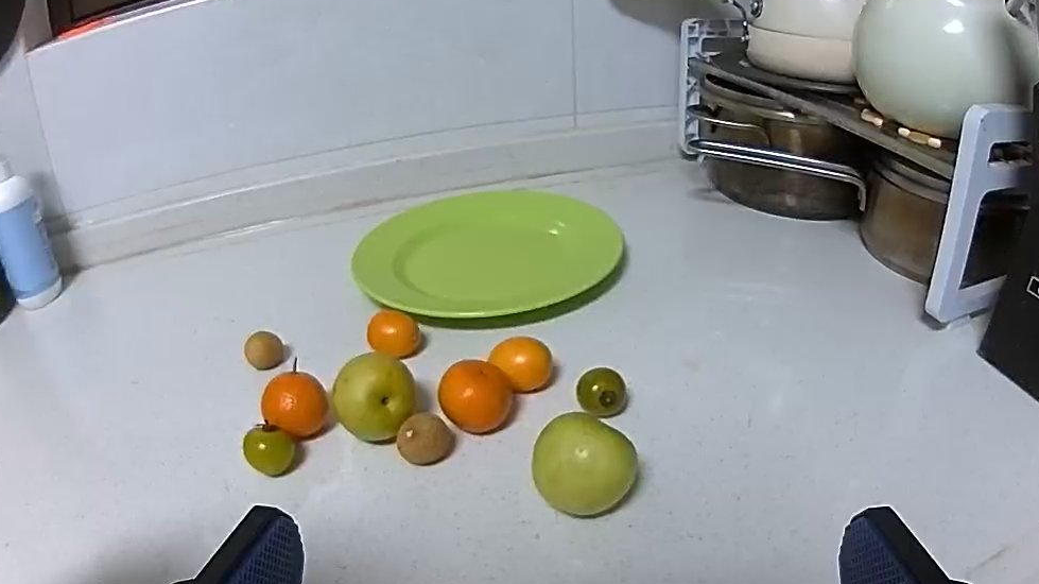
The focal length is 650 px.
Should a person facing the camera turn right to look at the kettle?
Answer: no
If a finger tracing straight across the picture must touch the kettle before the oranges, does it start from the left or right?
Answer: right
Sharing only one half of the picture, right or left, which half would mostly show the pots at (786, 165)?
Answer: right
